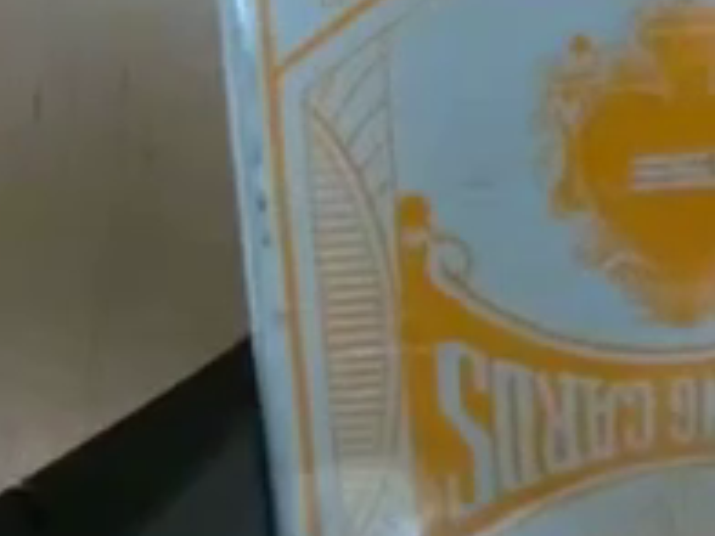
Q1. Tell me how far into the scene point x=348, y=468 sits, measured from the camera. Tell me briefly.
A1. From the lens, point x=348, y=468 is about 0.082 m away.

Q2. For this image, determine the depth of point x=45, y=195. Tell me briefly.
A2. The range from the camera to point x=45, y=195 is 0.098 m.

Q3. Order point x=395, y=92 and point x=144, y=362 by distance to the camera: which is closest? Tell me briefly.
A3. Of point x=144, y=362 and point x=395, y=92, the one nearer the lens is point x=395, y=92.

Q4. camera to point x=217, y=238 distance pls
Tell me briefly.
A4. In this image, the depth of point x=217, y=238 is roughly 0.099 m.

Q5. Camera distance of point x=355, y=494? Tell me briefly.
A5. Point x=355, y=494 sits 0.083 m from the camera.

Q6. distance from camera to point x=242, y=421? Tell me briefly.
A6. The z-distance from the camera to point x=242, y=421 is 0.087 m.

Q7. Tell me the distance between point x=217, y=238 and point x=45, y=195. Tell me briefly.
A7. Point x=217, y=238 and point x=45, y=195 sit about 0.013 m from each other.

